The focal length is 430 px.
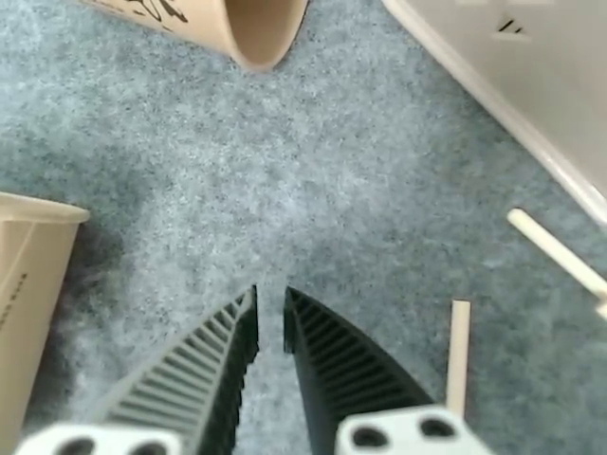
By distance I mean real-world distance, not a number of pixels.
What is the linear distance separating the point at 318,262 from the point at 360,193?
2.9cm

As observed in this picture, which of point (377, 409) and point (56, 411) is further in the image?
point (56, 411)

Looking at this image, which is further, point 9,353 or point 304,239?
point 304,239

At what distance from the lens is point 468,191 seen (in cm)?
15.2

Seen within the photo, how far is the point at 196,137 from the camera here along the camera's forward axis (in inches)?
6.38

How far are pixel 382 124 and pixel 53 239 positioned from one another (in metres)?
0.115

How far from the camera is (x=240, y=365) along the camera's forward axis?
0.337 ft

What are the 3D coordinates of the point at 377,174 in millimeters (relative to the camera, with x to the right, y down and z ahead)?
(27, -19, 156)

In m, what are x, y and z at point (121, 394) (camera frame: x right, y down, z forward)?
(-0.035, 0.033, 0.084)

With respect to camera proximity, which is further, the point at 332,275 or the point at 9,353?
the point at 332,275

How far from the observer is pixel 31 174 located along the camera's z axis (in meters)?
0.165

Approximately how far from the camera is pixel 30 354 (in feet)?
0.441

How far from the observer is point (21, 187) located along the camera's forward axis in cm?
16.5

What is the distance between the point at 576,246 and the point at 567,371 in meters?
0.042

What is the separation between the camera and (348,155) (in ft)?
0.515

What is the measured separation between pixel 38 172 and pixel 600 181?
206 millimetres

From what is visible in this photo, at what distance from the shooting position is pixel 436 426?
2.92 inches

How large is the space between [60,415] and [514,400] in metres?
0.158

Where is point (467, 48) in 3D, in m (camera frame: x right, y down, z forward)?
(0.061, -0.066, 0.159)

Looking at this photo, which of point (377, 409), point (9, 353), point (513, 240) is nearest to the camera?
point (377, 409)

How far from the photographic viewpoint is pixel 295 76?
0.162 m

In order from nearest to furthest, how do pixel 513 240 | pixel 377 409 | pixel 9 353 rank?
pixel 377 409, pixel 9 353, pixel 513 240

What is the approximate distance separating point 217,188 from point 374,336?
0.078 m
